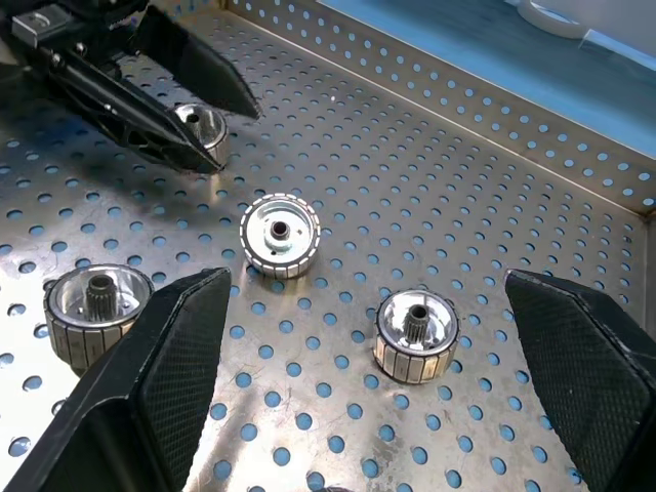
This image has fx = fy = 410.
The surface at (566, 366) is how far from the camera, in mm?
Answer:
It's 76mm away.
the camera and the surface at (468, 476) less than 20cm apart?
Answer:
yes
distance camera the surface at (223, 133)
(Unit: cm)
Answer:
Estimated at 22.1cm.
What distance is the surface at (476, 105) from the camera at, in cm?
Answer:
Close to 30.5cm.
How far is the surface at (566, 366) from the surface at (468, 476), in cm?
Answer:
Best guess: 10.5cm.
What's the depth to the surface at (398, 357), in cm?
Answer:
Somewhere near 16.1cm.
